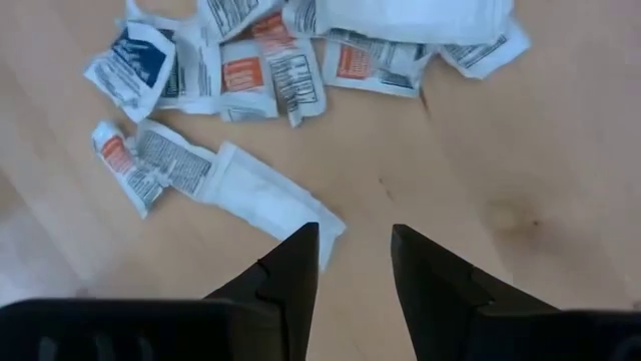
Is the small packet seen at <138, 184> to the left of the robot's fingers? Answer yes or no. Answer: Yes.
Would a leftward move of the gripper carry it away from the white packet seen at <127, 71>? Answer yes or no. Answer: No.
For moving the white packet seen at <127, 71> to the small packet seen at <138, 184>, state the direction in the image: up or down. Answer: down
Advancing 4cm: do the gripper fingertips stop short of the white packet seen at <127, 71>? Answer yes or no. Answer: Yes.
